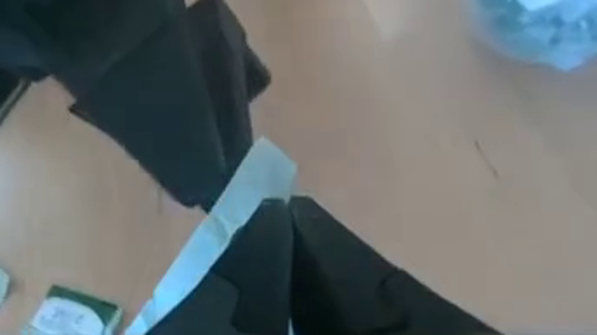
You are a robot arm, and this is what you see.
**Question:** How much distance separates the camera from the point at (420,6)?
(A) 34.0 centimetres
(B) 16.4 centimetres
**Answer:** (A)

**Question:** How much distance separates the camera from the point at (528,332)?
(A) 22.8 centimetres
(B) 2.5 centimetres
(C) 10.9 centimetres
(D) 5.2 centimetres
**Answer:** (A)

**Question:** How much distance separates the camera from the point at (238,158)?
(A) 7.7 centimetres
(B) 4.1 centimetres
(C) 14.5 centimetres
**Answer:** (C)

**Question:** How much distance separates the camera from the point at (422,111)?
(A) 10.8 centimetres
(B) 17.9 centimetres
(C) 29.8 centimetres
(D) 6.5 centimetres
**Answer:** (C)

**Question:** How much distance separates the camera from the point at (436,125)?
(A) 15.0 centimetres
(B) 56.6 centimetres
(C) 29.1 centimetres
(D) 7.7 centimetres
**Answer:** (C)

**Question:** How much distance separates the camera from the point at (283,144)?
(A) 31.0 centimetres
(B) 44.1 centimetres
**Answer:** (A)

